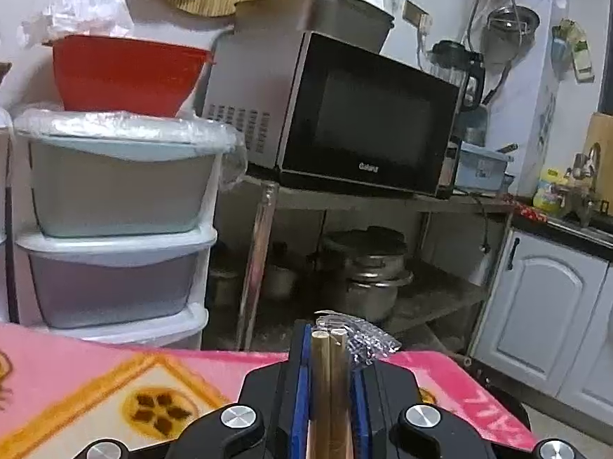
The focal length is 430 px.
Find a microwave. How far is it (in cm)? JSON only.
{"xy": [324, 113], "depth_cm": 76.0}
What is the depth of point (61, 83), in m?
0.562
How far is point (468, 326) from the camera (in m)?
1.667
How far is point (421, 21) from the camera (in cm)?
143.9
